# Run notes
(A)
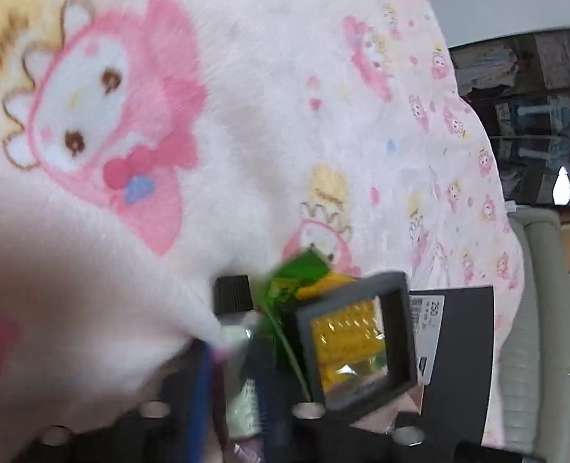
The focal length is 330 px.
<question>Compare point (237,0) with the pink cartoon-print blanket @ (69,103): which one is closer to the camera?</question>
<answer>the pink cartoon-print blanket @ (69,103)</answer>
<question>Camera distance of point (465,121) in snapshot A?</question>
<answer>77.1 centimetres</answer>
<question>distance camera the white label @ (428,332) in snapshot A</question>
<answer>32.1 centimetres</answer>
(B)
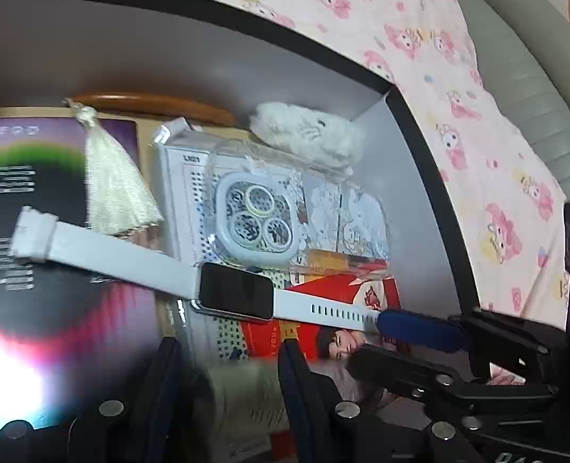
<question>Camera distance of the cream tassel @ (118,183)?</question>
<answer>13.5 centimetres</answer>
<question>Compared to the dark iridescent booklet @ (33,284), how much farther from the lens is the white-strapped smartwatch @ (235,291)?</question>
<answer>5.4 centimetres</answer>
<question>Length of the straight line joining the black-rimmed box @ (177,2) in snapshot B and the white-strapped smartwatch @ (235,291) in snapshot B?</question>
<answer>15.4 centimetres</answer>
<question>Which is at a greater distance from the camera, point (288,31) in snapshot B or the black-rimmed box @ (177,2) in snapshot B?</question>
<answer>point (288,31) in snapshot B</answer>
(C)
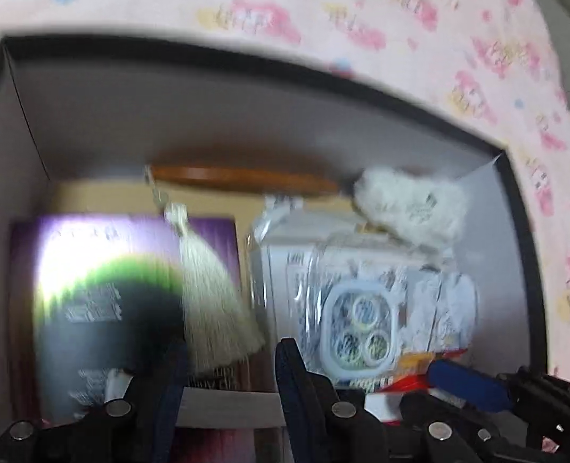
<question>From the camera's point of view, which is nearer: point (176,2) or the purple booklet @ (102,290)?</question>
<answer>the purple booklet @ (102,290)</answer>
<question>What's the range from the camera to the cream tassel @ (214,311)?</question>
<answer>13.2 centimetres</answer>
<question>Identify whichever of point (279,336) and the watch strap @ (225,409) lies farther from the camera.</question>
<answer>point (279,336)</answer>
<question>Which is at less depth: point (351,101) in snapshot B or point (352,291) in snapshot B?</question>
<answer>point (352,291) in snapshot B</answer>
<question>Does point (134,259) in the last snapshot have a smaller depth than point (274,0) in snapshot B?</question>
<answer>yes</answer>
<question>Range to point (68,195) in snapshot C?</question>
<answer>13.9 centimetres</answer>
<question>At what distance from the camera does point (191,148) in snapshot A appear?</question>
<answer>11.1 centimetres</answer>
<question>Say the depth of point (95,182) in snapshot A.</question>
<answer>8.2 centimetres</answer>
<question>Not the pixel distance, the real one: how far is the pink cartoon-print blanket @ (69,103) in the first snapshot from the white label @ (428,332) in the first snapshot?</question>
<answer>35.9 centimetres</answer>
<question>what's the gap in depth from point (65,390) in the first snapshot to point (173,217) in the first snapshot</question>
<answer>3.2 centimetres</answer>
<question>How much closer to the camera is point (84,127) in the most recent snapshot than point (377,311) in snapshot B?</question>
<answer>9.9 centimetres</answer>
